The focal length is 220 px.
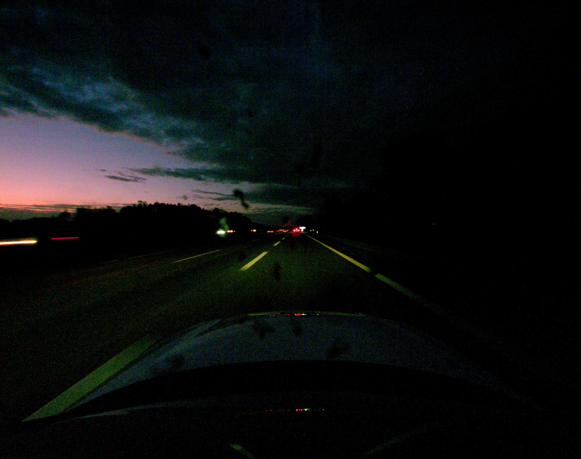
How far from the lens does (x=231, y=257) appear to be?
39.1ft

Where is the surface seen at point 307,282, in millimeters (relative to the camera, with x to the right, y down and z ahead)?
(358, 1503, 6069)

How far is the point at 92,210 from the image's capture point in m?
71.6

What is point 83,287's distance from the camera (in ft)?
19.5

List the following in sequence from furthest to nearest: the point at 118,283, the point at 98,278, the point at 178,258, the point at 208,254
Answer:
the point at 208,254 → the point at 178,258 → the point at 98,278 → the point at 118,283

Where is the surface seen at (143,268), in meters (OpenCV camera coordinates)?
(-6.24, 1.63, 8.98)

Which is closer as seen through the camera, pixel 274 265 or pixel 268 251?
pixel 274 265

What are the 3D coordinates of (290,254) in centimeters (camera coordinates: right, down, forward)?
(-23, 153, 1296)

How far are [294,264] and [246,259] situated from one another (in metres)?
3.01

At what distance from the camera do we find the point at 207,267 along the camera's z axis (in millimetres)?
8830

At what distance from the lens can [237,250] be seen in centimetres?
1619

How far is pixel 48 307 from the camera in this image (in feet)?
14.7

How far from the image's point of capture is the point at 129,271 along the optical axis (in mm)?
8400

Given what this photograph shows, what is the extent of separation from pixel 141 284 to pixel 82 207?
9342 centimetres

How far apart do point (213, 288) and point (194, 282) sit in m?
1.19

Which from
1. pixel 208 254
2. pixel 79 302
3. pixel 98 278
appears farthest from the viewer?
pixel 208 254

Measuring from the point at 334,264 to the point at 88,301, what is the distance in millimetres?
7536

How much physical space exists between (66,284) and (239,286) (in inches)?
207

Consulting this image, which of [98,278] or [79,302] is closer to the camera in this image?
[79,302]

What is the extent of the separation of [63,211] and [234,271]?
102189 mm

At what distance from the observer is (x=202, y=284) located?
6085 millimetres

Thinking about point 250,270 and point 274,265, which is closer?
point 250,270

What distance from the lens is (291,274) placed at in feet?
23.4
